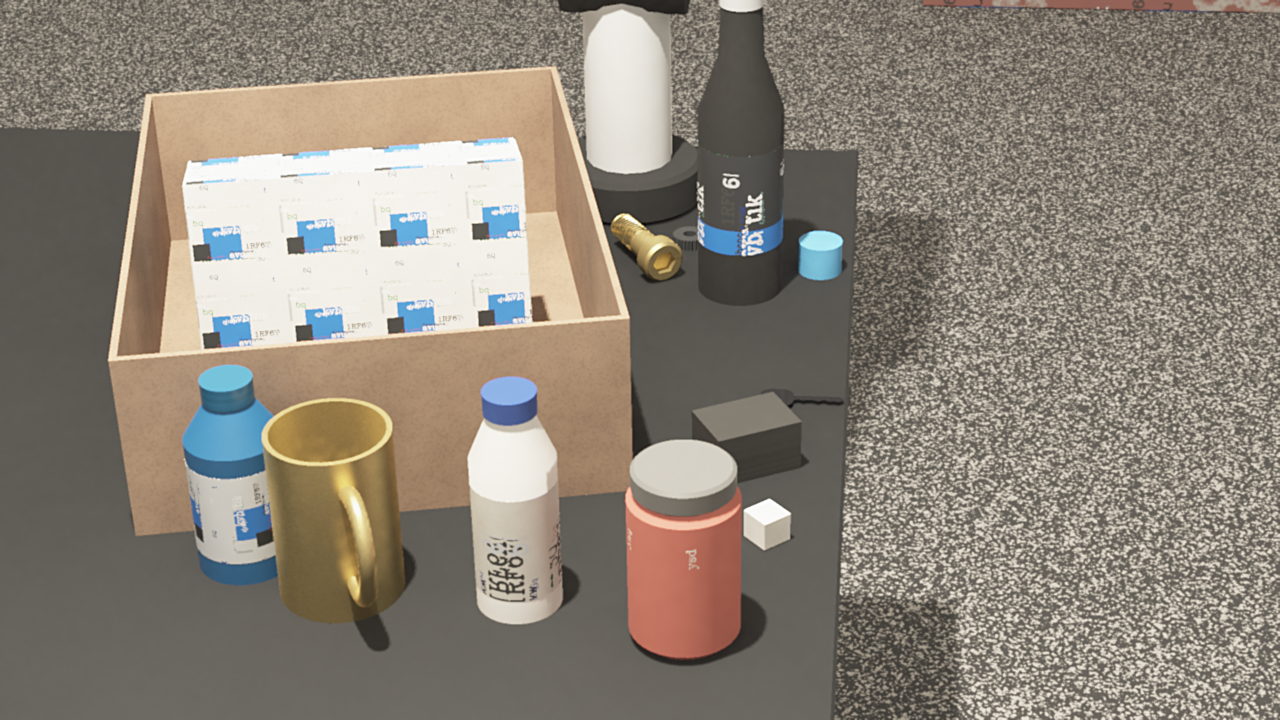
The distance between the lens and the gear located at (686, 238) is 1.6 m.
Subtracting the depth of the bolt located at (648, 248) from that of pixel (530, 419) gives -0.4 m.
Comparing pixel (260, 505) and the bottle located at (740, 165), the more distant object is the bottle located at (740, 165).
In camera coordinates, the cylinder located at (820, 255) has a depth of 1.6 m.
